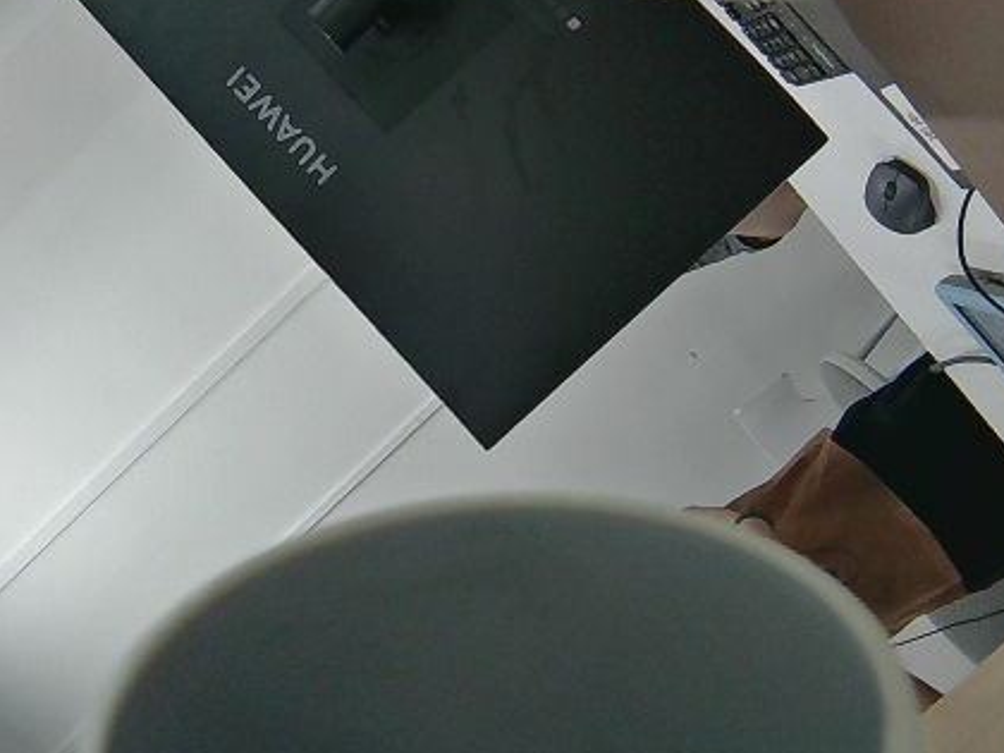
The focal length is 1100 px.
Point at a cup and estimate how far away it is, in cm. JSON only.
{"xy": [505, 708], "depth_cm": 15.6}
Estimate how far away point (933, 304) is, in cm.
131.7
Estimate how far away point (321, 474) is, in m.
2.71
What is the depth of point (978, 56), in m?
0.58
